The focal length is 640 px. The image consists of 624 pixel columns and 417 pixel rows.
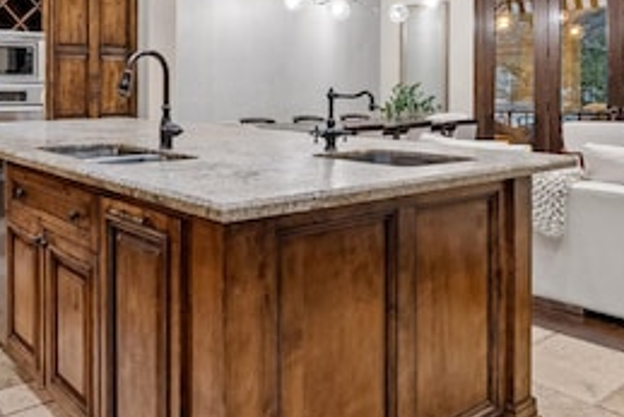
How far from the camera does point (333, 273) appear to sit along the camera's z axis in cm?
172

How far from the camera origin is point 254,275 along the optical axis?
1501mm

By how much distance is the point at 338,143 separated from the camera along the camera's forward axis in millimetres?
2688

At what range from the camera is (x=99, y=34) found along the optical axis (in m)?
5.36

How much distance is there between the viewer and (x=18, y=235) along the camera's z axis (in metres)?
2.30

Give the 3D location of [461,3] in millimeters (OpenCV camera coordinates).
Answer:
(1787, -2574, 8083)

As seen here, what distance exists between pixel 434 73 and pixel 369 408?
712cm

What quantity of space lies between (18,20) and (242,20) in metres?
2.93

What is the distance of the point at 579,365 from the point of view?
120 inches

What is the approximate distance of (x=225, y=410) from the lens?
4.92ft

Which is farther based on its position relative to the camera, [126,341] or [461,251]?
[461,251]

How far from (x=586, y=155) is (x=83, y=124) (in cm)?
263

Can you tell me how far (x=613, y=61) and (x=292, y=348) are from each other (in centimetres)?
657

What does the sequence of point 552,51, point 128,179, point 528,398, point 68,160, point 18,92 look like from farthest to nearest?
point 552,51, point 18,92, point 528,398, point 68,160, point 128,179

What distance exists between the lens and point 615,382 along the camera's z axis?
2902 mm

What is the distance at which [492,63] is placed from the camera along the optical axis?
800 cm

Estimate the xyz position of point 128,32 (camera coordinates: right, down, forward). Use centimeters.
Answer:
(-170, -162, 557)

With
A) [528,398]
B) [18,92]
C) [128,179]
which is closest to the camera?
[128,179]

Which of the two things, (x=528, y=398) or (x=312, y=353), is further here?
(x=528, y=398)

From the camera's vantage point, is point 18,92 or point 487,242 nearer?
point 487,242

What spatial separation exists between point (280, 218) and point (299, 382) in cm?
42

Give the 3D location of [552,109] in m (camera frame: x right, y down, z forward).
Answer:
(2.57, -1.16, 7.61)

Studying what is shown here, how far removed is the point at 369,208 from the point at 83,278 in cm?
88
